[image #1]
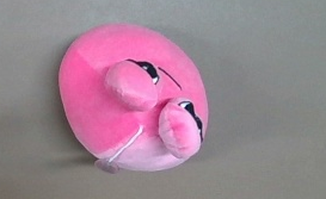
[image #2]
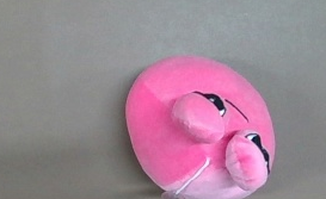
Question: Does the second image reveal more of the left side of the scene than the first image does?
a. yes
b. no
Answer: a. yes

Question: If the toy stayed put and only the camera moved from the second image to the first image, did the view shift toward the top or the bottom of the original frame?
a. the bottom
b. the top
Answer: a. the bottom

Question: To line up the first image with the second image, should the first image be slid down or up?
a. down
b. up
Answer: a. down

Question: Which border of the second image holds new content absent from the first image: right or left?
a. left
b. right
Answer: a. left

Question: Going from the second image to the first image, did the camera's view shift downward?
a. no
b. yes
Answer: b. yes

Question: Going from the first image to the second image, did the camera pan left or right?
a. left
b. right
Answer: a. left

